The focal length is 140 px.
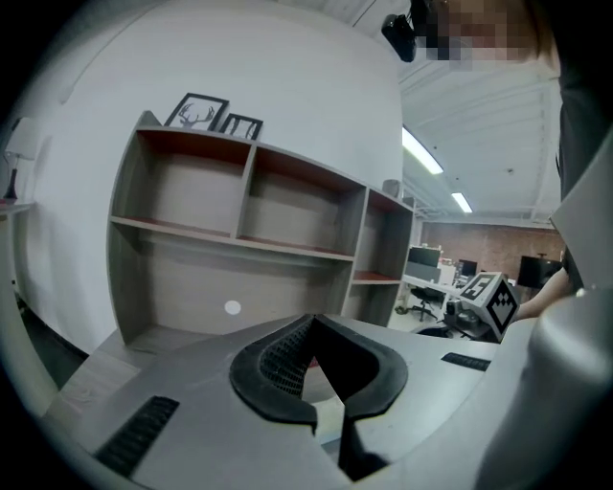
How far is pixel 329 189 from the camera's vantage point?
0.462 meters

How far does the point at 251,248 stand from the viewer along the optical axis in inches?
15.72

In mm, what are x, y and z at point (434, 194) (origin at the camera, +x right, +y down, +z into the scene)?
(3166, -1269, 2890)

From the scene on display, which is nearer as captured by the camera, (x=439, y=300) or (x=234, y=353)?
(x=234, y=353)

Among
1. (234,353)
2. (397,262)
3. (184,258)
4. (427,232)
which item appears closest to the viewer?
(234,353)

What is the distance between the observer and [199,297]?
0.361 m

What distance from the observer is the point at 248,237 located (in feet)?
1.147

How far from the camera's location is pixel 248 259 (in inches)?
16.02

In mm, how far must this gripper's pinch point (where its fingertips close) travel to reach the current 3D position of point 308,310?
439

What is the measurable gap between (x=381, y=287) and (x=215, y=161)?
2.432 feet

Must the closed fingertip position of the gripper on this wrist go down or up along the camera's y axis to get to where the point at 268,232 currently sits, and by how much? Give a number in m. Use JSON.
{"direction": "up", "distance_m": 0.091}

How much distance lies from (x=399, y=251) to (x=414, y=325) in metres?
2.478

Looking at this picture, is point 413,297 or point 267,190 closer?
point 267,190

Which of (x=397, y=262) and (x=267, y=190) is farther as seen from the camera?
(x=397, y=262)

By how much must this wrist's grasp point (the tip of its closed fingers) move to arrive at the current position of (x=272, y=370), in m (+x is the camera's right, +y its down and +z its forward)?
(-0.027, 0.011, -0.051)

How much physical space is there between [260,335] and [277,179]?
0.428m

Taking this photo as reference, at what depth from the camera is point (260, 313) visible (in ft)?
1.434

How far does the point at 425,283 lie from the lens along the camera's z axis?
1878 millimetres

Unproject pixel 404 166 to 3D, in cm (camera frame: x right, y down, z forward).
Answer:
(186.3, -154.2, 232.8)

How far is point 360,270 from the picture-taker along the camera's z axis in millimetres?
568

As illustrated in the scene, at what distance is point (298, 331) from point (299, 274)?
0.390 m

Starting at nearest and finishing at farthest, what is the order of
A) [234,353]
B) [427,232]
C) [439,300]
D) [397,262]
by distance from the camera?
[234,353] < [397,262] < [439,300] < [427,232]

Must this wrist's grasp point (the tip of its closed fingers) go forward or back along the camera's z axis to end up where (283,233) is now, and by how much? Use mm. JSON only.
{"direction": "forward", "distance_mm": 331}

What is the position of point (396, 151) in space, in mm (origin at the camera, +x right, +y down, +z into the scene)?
(436, -469, 591)

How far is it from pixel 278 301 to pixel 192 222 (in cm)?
35.6

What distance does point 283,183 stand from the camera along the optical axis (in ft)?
1.379

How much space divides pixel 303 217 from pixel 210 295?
37.6cm
